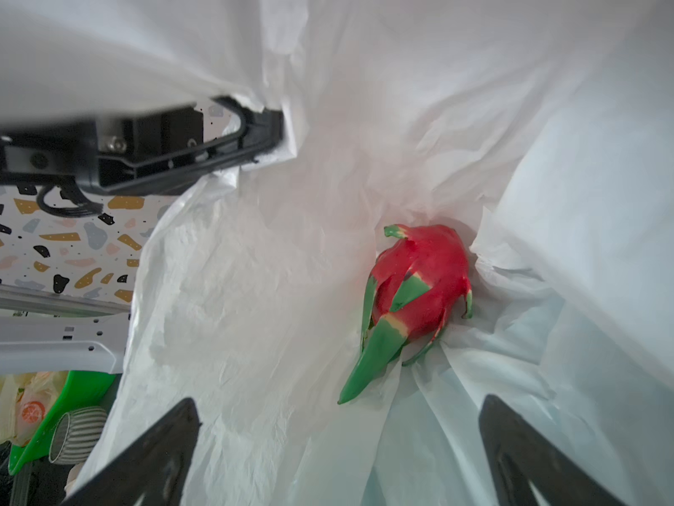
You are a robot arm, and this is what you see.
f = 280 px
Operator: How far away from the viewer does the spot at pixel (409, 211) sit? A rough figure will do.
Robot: Roughly 0.29m
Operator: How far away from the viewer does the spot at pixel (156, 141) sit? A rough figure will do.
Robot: Roughly 0.13m
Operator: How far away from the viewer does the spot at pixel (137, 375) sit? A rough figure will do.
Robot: Roughly 0.17m
